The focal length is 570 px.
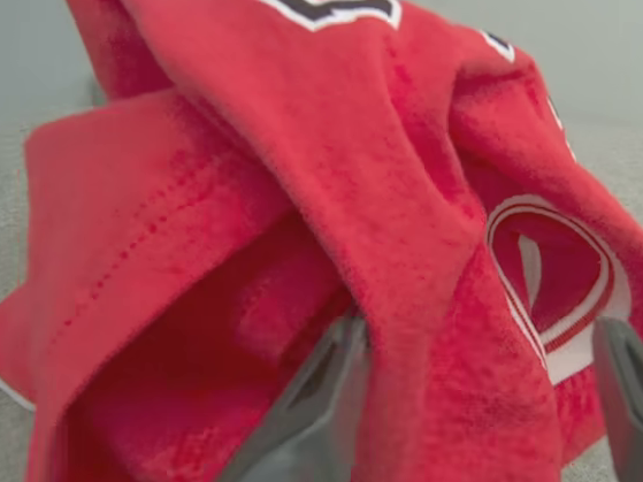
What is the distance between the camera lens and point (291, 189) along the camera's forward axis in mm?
103

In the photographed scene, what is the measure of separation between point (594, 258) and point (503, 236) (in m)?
0.023

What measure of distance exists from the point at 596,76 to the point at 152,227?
0.865 metres

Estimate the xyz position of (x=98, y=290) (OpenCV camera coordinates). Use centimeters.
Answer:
(-4.0, 1.0, 11.6)

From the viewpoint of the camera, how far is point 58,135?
0.474 feet

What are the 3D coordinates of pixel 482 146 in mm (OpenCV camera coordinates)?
(35, -21, 120)

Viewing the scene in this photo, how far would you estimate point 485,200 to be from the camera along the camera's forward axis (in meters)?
0.129

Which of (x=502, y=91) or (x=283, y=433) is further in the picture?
(x=502, y=91)

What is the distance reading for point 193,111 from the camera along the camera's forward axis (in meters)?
0.121

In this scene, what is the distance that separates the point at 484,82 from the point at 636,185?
33.4 centimetres

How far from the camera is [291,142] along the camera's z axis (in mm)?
106

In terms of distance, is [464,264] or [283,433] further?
[464,264]

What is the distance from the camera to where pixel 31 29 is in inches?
22.24

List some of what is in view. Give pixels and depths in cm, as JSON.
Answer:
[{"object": "crumpled red fabric clothing", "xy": [370, 254], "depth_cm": 10.5}]

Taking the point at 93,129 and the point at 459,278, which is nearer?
the point at 459,278

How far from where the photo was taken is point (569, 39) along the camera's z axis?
0.747m

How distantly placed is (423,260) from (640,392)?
4.6 centimetres

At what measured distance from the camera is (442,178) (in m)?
0.114
